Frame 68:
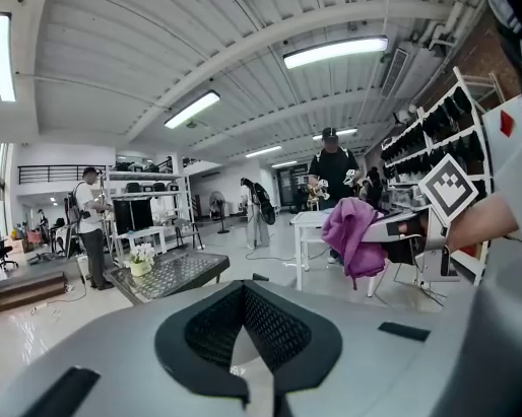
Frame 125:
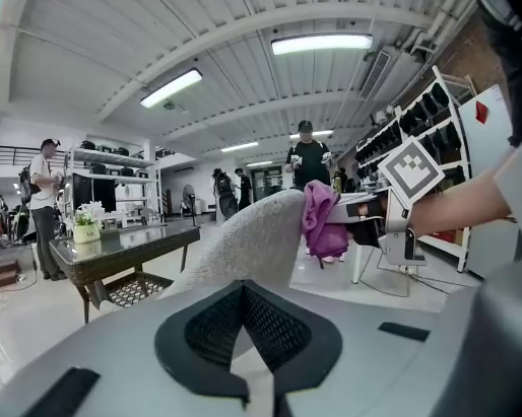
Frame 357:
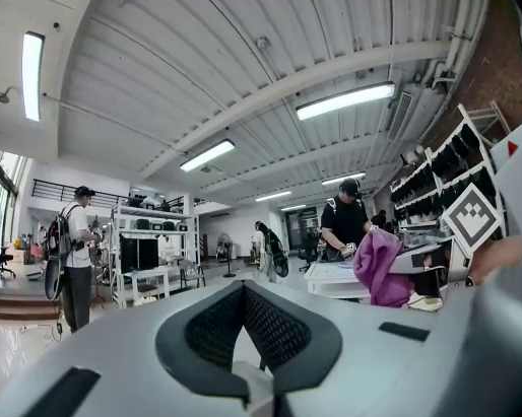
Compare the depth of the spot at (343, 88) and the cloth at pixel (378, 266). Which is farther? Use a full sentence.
Between the cloth at pixel (378, 266) and the spot at (343, 88), the one that lies farther from the camera is the spot at (343, 88).
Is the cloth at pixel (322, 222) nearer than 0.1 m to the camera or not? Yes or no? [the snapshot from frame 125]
no
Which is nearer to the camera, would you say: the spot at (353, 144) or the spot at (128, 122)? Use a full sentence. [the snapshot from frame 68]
When the spot at (353, 144) and the spot at (128, 122) are compared by distance to the camera, the closer is the spot at (128, 122).
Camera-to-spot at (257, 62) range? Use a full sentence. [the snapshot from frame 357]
The spot at (257, 62) has a depth from the camera of 1.27 m.
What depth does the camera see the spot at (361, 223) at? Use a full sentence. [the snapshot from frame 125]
As far as I can tell, the spot at (361, 223) is 0.24 m from the camera.
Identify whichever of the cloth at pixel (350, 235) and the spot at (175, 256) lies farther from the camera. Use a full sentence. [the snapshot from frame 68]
When the cloth at pixel (350, 235) and the spot at (175, 256) are compared by camera distance, the farther is the spot at (175, 256).
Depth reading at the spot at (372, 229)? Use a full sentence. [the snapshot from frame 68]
The range from the camera to the spot at (372, 229) is 0.21 m.
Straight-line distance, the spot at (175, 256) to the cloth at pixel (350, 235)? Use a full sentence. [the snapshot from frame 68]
As the crow flies, the spot at (175, 256) to the cloth at pixel (350, 235) is 1.19 m.
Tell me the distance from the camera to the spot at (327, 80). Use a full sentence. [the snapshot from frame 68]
Seen from the camera, the spot at (327, 80) lies at a depth of 2.15 m.
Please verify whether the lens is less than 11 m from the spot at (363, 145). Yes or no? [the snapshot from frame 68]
yes
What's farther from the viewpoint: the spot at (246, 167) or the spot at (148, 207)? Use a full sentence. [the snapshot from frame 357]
Of the spot at (246, 167) and the spot at (148, 207), the more distant from the viewpoint is the spot at (246, 167).
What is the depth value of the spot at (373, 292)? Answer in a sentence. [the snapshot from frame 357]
The distance between the camera and the spot at (373, 292) comes out to 0.21 m.
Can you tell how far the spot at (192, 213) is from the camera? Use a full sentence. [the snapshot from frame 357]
Seen from the camera, the spot at (192, 213) lies at a depth of 4.20 m.
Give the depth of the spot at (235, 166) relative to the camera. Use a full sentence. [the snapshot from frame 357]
Seen from the camera, the spot at (235, 166) lies at a depth of 3.66 m.
